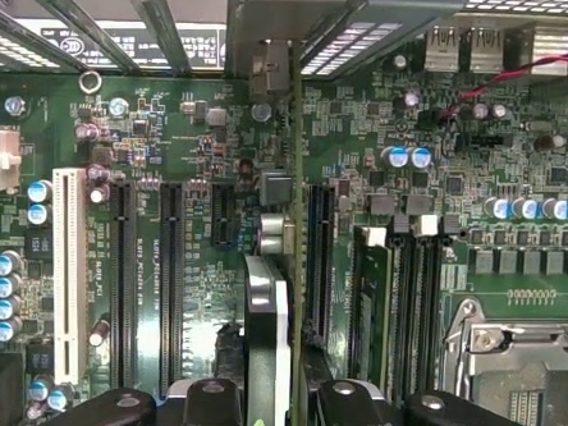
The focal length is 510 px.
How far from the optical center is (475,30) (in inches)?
7.62

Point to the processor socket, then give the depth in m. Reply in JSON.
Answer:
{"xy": [534, 360], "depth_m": 0.230}

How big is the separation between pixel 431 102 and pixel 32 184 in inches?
6.59

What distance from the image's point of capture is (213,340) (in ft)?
0.70

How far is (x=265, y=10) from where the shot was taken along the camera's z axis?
10.3 cm

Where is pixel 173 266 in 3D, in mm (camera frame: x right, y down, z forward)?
(-46, 22, 209)

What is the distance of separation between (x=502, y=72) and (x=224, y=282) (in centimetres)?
14.0

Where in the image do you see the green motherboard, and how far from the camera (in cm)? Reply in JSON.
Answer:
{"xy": [473, 134], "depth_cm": 21.6}

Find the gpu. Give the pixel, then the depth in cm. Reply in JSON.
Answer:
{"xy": [268, 352], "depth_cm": 13.6}

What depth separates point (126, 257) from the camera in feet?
0.67

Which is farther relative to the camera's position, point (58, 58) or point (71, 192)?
point (71, 192)

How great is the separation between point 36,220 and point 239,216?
0.268 feet

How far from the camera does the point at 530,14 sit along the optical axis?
17.8 cm

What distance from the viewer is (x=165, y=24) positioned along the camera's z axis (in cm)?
12.2

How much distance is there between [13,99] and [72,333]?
9.7cm

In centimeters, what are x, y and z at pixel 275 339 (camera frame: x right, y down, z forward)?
(-0.2, 3.4, 13.6)

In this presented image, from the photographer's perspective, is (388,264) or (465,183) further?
(465,183)

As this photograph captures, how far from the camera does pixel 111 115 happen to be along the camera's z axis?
0.20m

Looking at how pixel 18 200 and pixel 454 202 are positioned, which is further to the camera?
pixel 454 202

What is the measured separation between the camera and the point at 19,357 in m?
0.20
